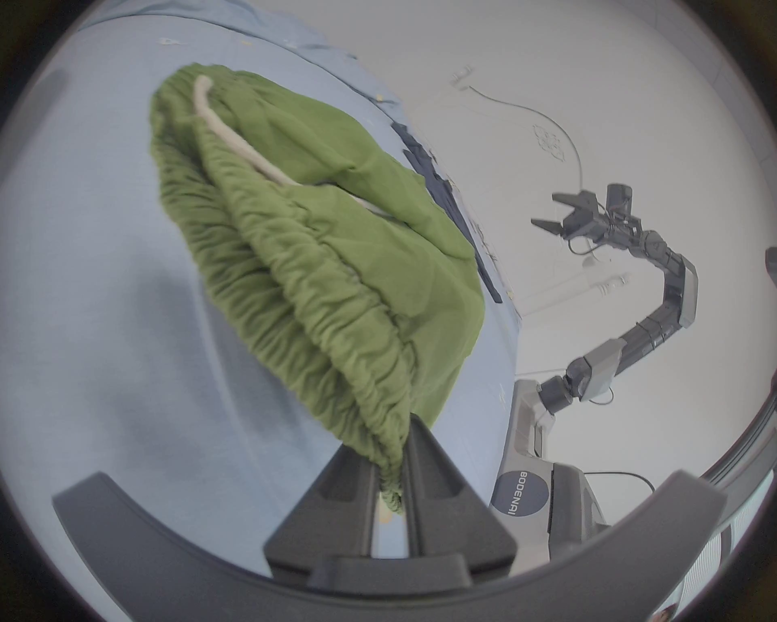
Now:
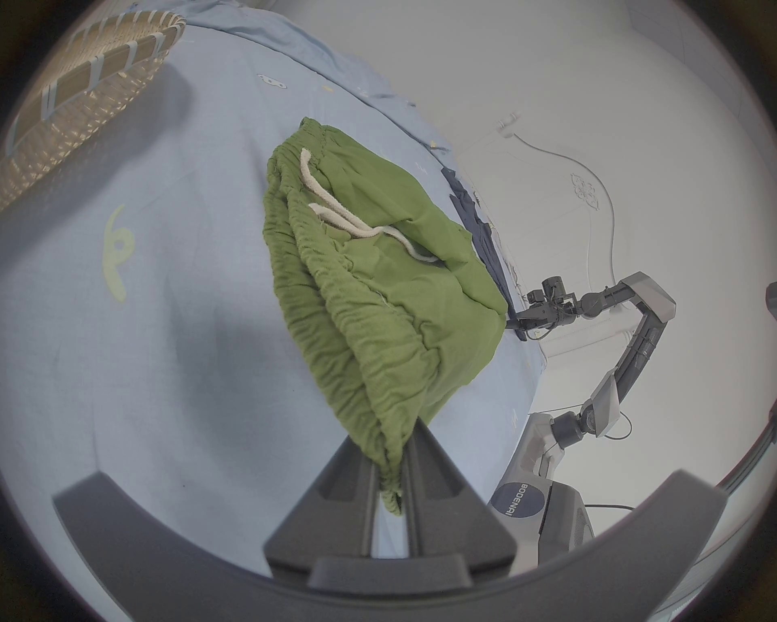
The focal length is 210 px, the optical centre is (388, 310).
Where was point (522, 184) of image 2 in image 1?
[481, 138]
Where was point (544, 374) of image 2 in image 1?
[521, 334]
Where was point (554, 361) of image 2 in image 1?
[529, 320]
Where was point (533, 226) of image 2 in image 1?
[497, 181]
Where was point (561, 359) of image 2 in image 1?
[537, 317]
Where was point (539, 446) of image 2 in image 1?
[529, 417]
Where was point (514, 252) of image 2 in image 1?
[478, 210]
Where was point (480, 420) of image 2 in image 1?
[467, 419]
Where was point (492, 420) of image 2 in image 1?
[480, 411]
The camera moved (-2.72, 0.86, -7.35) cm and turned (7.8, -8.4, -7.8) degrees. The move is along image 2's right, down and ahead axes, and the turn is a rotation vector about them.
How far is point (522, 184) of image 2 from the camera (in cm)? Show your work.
Same point in image 1: (481, 138)
Lens distortion: too large to triangulate
Depth by eye ≈ 91.5 cm
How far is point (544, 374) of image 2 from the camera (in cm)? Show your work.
Same point in image 1: (521, 334)
Lens distortion: too large to triangulate
Depth by eye ≈ 75.3 cm
